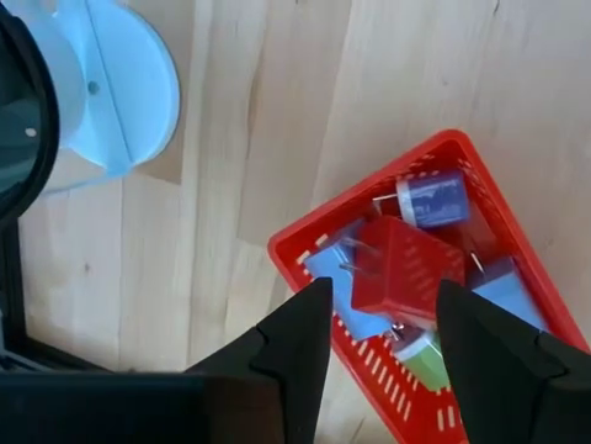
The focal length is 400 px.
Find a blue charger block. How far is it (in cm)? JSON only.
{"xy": [365, 324], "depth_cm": 21.4}
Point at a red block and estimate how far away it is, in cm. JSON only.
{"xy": [404, 263], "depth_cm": 19.6}
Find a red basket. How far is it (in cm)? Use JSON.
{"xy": [420, 413], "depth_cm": 24.3}
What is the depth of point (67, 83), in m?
0.227
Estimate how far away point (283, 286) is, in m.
0.281
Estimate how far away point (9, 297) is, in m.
0.334
